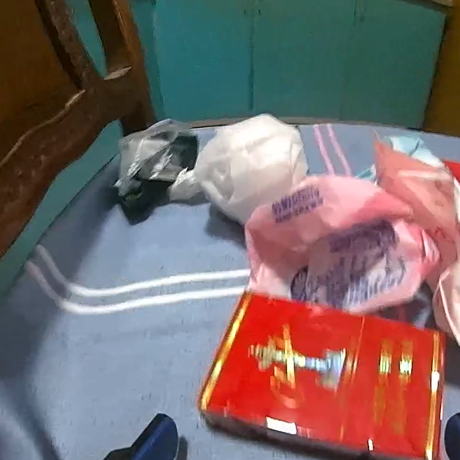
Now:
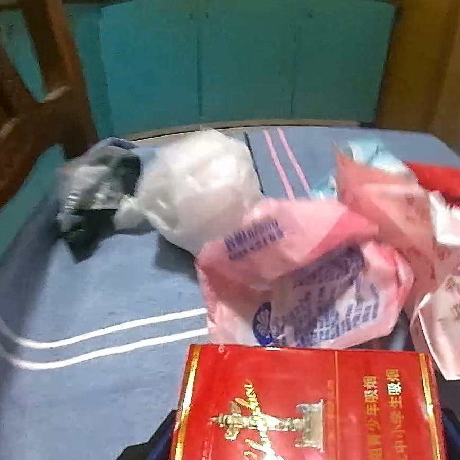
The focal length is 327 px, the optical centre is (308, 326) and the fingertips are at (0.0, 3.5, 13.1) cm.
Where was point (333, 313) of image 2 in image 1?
[363, 280]
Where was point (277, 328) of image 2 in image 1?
[311, 288]
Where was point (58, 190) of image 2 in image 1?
[119, 159]
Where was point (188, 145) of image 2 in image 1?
[246, 126]
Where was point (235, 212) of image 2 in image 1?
[284, 186]
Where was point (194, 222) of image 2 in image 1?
[247, 193]
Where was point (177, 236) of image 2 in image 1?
[230, 205]
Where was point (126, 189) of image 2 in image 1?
[184, 163]
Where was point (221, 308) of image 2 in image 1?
[263, 270]
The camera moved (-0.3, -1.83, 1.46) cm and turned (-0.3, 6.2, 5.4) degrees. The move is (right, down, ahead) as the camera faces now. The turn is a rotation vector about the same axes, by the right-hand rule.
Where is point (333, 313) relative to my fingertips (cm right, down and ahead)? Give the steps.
In image 1: (363, 280)
Lens distortion: small
With the camera's turn undone = (363, 280) rotated by (0.3, -6.2, -5.4) degrees = (323, 276)
Parallax in y = 276 - 313 = -37 px
Pixels from centre = 276 - 326 = -50 px
Depth = (focal length * move down - pixels from centre * move ahead) / parallax = (327 * (-1.83) - (-50) * 1.46) / (-37) = (-598.41 - (-73)) / (-37) = -525.41 / (-37) = 14.2 cm
Right of the camera = (x - centre x) * depth / focal length = (333 - 308) * 14.2 / 327 = 1.1 cm
Down from the camera = (y - centre y) * depth / focal length = (313 - 326) * 14.2 / 327 = -0.6 cm
Offset = (right, down, depth) - fingertips = (1.1, -0.6, 14.2) - (0.0, 3.5, 13.1) = (1.1, -4.1, 1.1) cm
Between the fingers? no
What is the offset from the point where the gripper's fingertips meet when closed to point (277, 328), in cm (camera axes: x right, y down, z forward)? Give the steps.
In image 1: (311, 288)
Lens distortion: small
With the camera's turn undone = (311, 288) rotated by (0.3, -6.2, -5.4) degrees = (272, 288)
Parallax in y = 288 - 328 = -40 px
Pixels from centre = 288 - 326 = -38 px
Depth = (focal length * move down - pixels from centre * move ahead) / parallax = (327 * (-1.83) - (-38) * 1.46) / (-40) = (-598.41 - (-55.48)) / (-40) = -542.93 / (-40) = 13.6 cm
Right of the camera = (x - centre x) * depth / focal length = (277 - 308) * 13.6 / 327 = -1.3 cm
Down from the camera = (y - centre y) * depth / focal length = (328 - 326) * 13.6 / 327 = 0.1 cm
Offset = (right, down, depth) - fingertips = (-1.3, 0.1, 13.6) - (0.0, 3.5, 13.1) = (-1.3, -3.4, 0.5) cm
Between the fingers? no
